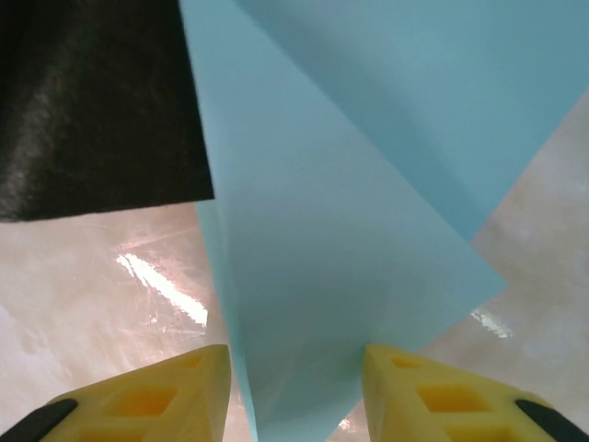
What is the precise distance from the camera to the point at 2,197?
0.135 ft

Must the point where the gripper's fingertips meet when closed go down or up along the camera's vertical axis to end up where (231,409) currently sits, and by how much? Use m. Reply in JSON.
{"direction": "down", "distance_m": 0.021}

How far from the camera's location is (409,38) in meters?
0.09

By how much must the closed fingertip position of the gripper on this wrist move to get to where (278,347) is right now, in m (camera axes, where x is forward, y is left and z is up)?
(0.008, 0.005, 0.001)

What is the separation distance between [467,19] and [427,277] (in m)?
0.07

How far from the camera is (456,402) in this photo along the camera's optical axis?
0.07 metres

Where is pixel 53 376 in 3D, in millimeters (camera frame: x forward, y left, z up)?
(114, 77, -48)

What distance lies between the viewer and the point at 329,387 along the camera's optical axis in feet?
0.34

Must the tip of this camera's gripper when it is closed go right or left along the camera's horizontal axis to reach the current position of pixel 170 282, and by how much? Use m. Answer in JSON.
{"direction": "left", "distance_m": 0.038}

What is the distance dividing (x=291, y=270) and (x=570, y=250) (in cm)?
7.5

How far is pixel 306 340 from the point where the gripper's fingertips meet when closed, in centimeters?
0.8

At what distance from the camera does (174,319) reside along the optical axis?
109mm

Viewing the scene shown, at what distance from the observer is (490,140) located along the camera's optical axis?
9.7 cm

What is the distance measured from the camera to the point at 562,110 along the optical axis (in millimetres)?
94

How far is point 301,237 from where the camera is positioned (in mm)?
91

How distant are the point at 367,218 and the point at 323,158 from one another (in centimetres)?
1.9

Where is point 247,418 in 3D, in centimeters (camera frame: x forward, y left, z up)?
(11.1, 1.5, -6.0)

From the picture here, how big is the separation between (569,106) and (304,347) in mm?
95

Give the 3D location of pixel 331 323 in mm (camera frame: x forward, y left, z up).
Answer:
(98, -10, -27)

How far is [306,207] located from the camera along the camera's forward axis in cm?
8.8

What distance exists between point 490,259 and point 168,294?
93mm
